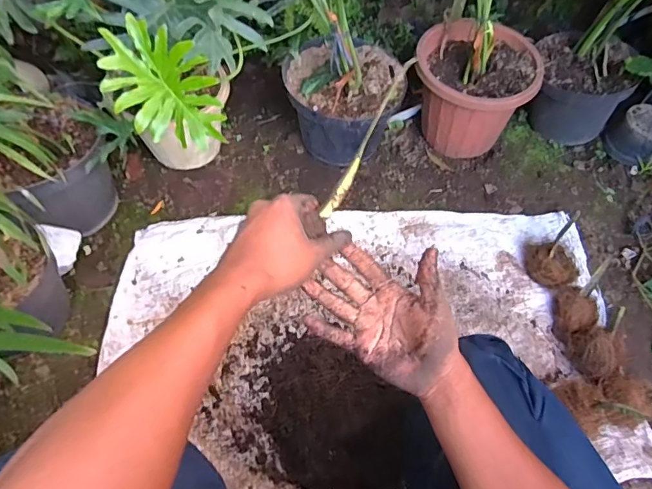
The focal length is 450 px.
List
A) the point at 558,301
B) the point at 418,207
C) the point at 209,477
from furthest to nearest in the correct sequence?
the point at 418,207
the point at 558,301
the point at 209,477

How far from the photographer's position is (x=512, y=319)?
910mm

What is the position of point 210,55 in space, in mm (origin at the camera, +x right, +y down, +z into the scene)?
(-170, -285, 718)

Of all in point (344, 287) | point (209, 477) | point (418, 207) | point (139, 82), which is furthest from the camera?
point (418, 207)

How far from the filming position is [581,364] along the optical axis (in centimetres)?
83.8

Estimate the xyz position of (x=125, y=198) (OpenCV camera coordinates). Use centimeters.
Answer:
(-43.5, -10.1, 106.5)

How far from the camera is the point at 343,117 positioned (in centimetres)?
97.0

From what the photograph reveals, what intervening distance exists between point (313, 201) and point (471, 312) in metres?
0.57

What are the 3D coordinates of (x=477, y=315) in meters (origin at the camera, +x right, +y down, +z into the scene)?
(0.313, 0.146, 0.896)

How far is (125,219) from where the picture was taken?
1.04 m

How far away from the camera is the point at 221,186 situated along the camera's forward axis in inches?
43.03

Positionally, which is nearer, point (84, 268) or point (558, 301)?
point (558, 301)

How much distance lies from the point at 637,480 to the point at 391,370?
2.099 feet

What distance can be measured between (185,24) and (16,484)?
668 millimetres

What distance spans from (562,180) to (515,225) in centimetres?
23.5

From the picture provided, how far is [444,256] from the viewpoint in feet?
3.22

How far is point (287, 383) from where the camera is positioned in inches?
31.04

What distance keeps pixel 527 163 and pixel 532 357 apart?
0.54 m

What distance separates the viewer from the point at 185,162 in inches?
43.15

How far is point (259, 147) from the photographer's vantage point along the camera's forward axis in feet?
3.82

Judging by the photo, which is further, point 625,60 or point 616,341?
point 625,60

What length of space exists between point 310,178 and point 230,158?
0.20 metres
